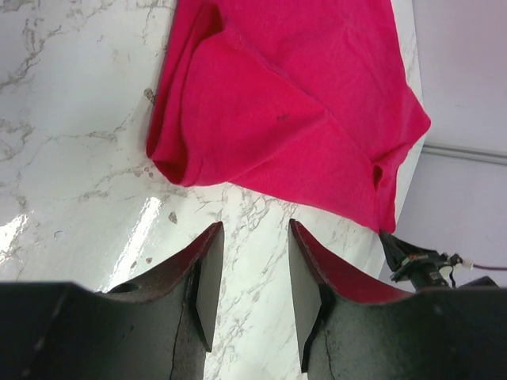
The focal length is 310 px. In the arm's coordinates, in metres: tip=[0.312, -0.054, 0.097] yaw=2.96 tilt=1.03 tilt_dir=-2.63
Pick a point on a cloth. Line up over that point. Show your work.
Cloth: at (286, 100)
Going straight down, the gripper lands at: (148, 195)
Offset right in the image ≈ 0.149 m
Offset up in the image ≈ 0.057 m
Image right, in the arm's axes = (cos(yaw), sin(yaw)) = (cos(2.96), sin(2.96)) = (-0.984, 0.181)
Image up, in the arm's axes = (-sin(yaw), cos(yaw)) = (-0.181, -0.984)
Move = offset right × image right + offset up × image up = 0.149 × (-0.984, 0.181) + 0.057 × (-0.181, -0.984) = (-0.157, -0.029) m
Goal = tip + move = (0.312, -0.054) + (-0.157, -0.029) = (0.155, -0.083) m
Length of the move = √((-0.157)² + (-0.029)²) = 0.160 m
Lined up before the move (within 0.02 m)? 0.160 ≥ 0.02, so no
